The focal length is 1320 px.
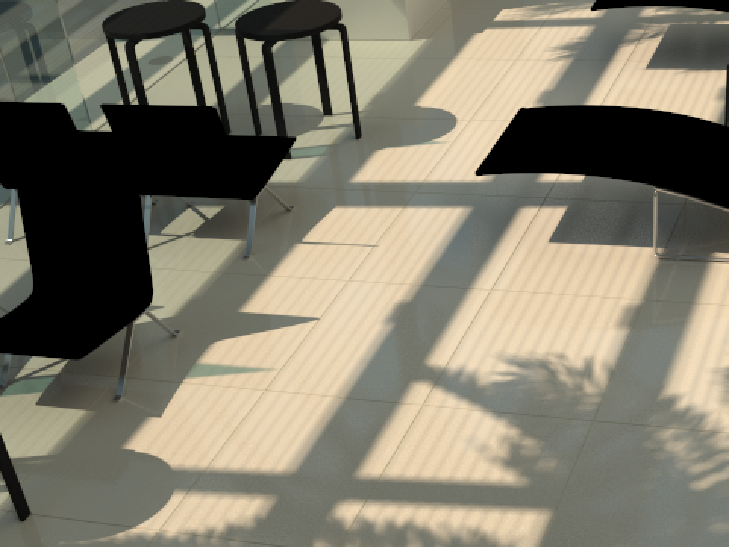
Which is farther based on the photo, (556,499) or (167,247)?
(167,247)

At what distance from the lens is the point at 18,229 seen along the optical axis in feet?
28.6

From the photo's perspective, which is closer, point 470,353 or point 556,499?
point 556,499

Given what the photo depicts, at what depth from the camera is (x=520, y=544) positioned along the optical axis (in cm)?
524

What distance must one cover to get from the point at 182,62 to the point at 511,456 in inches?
244

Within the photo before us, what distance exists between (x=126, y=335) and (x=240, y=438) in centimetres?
93

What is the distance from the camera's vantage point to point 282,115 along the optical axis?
29.6 feet

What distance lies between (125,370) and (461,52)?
4.77 m

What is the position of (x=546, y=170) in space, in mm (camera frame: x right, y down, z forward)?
(963, -527, 7293)

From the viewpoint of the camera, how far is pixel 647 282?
706cm

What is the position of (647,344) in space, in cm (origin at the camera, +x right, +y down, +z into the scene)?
(138, 33, 650)

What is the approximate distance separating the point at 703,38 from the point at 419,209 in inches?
125

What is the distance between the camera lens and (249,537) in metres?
5.54

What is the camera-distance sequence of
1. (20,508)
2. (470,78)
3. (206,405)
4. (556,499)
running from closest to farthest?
(556,499) → (20,508) → (206,405) → (470,78)

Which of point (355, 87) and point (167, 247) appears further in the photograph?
point (355, 87)

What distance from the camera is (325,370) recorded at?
6687 mm

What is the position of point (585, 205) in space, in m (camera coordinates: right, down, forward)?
(1.29, -0.39, 7.97)

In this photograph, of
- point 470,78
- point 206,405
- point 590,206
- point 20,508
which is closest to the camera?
point 20,508

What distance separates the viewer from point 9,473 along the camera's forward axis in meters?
5.78

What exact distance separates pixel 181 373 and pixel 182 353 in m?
0.20

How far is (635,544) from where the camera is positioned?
5.14 meters

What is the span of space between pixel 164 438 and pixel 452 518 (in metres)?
1.58

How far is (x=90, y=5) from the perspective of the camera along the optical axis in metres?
10.0
